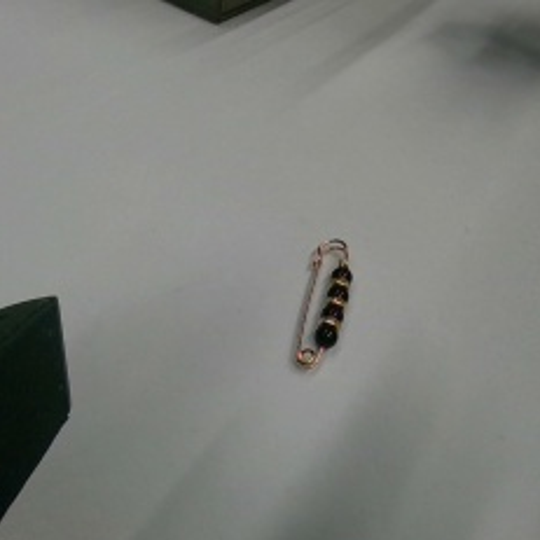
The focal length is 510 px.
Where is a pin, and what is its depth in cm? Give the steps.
Location: (333, 314)
Opposite edges: (304, 300), (343, 308)
Span in pixels = √((343 − 304)² + (308 − 300)²) = 40 px
Actual span ≈ 1.4 cm
Depth = focal length × actual span ÷ span in pixels = 510 × 1.4 ÷ 40 = 17.9 cm
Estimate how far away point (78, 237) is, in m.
0.182
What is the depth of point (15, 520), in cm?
12.4
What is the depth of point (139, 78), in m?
0.251
